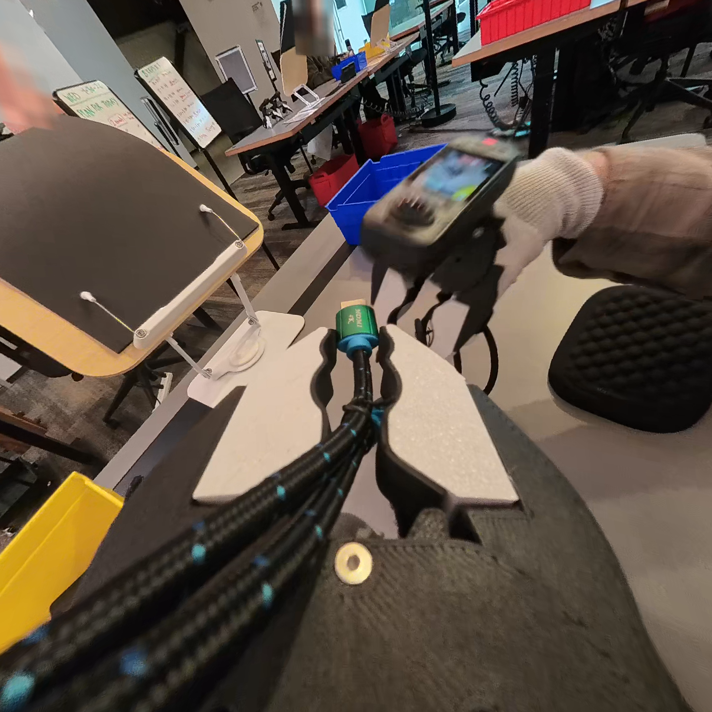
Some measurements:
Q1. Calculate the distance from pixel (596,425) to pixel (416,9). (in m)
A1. 6.631

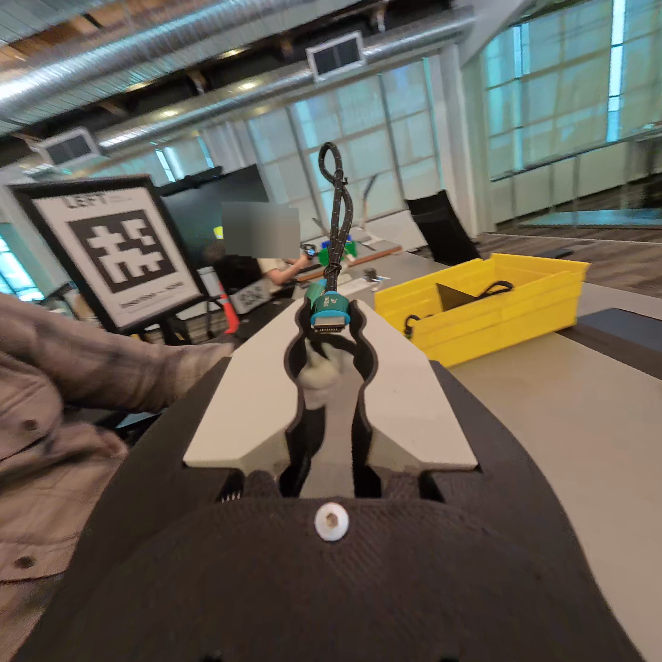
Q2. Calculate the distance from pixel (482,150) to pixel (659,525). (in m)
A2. 5.680

